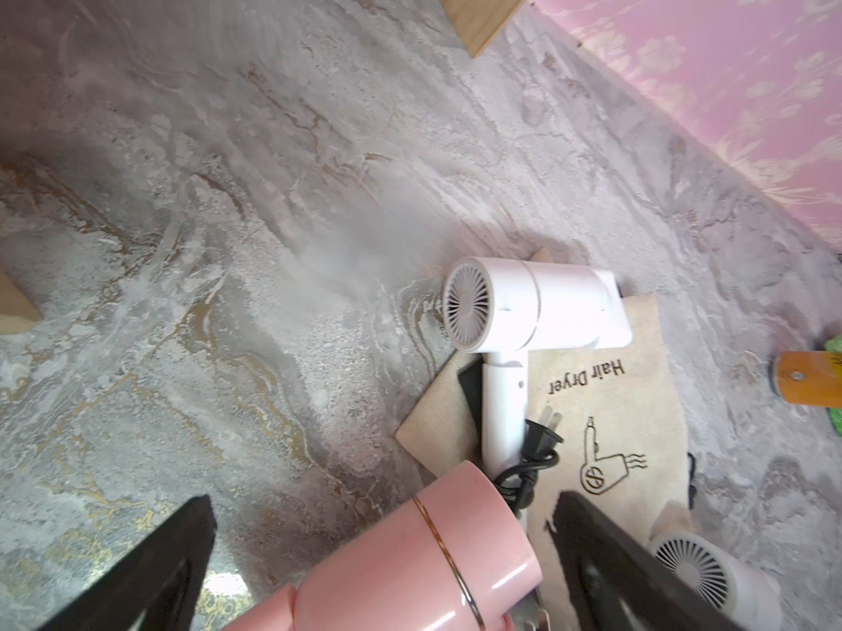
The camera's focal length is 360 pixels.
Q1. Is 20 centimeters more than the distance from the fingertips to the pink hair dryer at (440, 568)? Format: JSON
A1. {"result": true}

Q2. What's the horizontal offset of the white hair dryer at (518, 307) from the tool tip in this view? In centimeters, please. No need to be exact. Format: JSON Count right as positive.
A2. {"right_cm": 9}

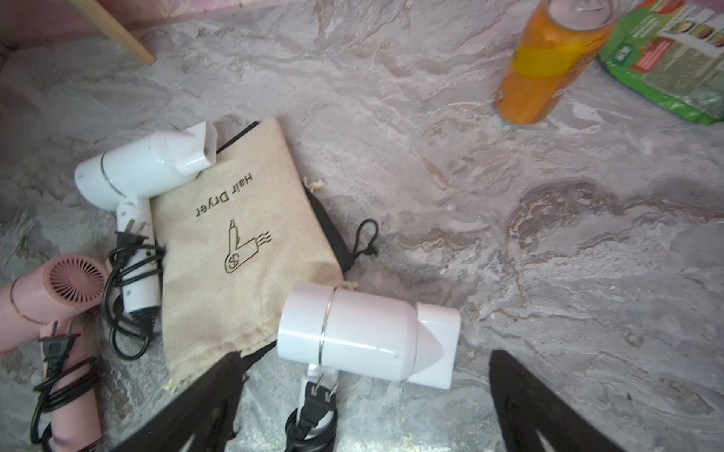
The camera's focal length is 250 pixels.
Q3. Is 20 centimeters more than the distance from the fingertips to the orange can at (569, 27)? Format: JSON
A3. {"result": false}

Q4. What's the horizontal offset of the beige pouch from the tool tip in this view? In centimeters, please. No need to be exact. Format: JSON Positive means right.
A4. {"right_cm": -15}

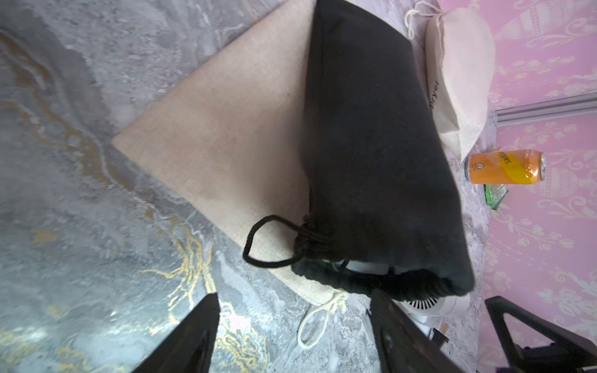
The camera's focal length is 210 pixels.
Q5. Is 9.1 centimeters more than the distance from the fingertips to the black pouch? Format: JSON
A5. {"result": true}

